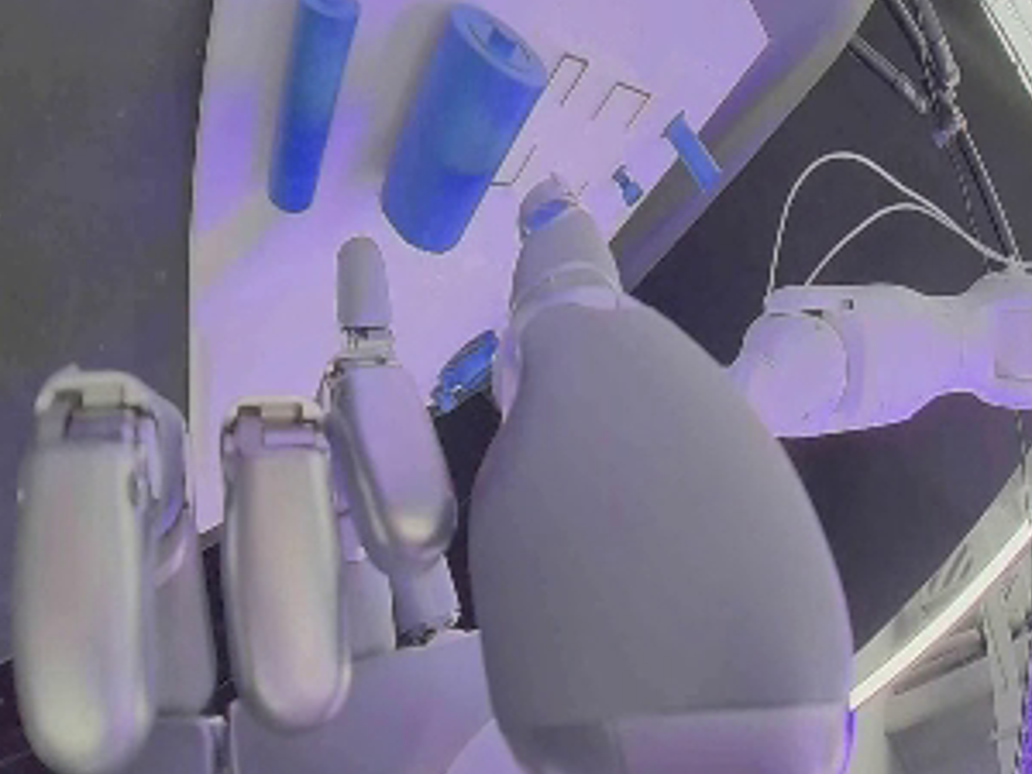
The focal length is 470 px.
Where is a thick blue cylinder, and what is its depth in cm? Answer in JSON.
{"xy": [459, 129], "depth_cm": 12.7}
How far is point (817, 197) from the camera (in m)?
0.60
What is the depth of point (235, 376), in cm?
19.2
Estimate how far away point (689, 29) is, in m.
0.21
